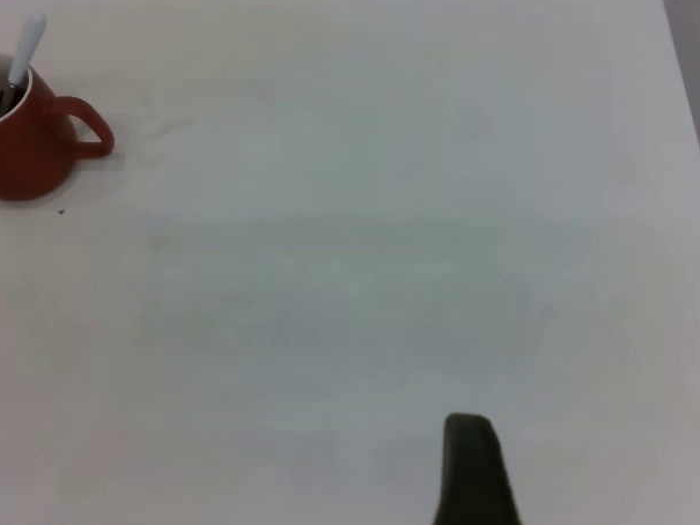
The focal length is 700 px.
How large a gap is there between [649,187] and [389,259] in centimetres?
22.4

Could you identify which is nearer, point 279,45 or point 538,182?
point 538,182

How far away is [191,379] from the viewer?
49.5 cm

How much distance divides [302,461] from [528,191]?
0.930 feet

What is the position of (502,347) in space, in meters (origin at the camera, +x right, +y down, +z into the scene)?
(0.110, 0.061, 0.509)

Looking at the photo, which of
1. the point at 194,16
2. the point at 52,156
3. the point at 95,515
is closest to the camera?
the point at 95,515

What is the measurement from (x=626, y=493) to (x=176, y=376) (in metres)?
0.311

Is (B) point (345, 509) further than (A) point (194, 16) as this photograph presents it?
No

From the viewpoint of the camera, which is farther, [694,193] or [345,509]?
[694,193]

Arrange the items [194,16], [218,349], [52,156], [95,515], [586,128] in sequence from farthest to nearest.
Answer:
[194,16] > [586,128] > [52,156] > [218,349] > [95,515]

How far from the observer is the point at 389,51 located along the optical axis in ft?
2.162

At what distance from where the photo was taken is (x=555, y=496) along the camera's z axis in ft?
1.498

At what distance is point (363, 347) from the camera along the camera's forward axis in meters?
0.508

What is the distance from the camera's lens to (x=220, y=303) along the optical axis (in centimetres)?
52.6

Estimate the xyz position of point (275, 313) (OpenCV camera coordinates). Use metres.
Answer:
(-0.055, 0.038, 0.521)

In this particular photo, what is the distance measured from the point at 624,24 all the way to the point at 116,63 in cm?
47.6

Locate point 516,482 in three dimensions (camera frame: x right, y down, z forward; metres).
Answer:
(0.108, 0.144, 0.461)

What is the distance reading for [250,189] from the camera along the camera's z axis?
57.9cm

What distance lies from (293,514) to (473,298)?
0.202m

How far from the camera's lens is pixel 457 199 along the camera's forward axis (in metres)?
0.575

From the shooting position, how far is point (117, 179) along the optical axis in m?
0.583

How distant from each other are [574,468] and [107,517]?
0.994 ft

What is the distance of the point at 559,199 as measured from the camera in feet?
1.887
